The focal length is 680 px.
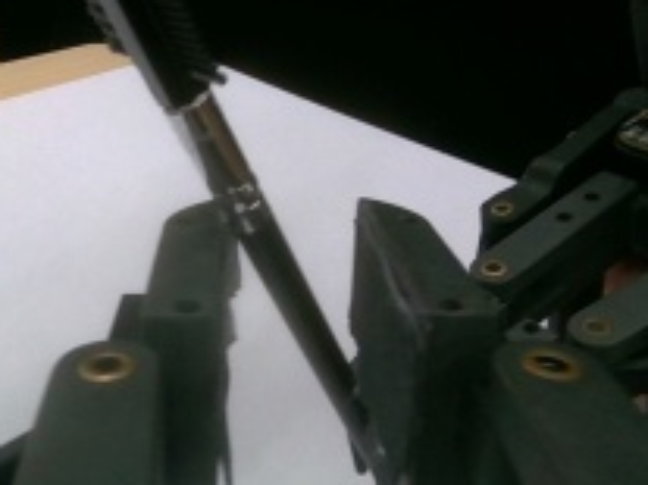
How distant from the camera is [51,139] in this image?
0.411 metres

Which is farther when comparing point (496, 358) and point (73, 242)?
point (73, 242)

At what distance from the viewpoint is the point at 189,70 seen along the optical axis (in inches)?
2.88

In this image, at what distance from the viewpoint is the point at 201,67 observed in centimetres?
7.4

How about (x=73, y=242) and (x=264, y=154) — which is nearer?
(x=73, y=242)

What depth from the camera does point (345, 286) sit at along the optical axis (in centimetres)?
35.0

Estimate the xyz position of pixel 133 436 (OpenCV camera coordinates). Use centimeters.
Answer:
(-1.7, 1.7, 5.8)

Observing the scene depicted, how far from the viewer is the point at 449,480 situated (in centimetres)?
9.2

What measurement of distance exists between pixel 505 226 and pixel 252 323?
165 mm

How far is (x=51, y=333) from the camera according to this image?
10.76 inches

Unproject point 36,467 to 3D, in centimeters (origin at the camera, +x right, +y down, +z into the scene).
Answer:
(-2.4, 1.9, 5.4)

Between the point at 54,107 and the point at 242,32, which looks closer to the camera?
the point at 54,107

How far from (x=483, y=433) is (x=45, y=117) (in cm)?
42.3

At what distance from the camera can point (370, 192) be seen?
17.24 inches

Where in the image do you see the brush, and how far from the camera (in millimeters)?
(248, 195), 86 millimeters

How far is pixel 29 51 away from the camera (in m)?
1.324

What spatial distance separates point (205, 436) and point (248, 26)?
3.760ft

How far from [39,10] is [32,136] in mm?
1052
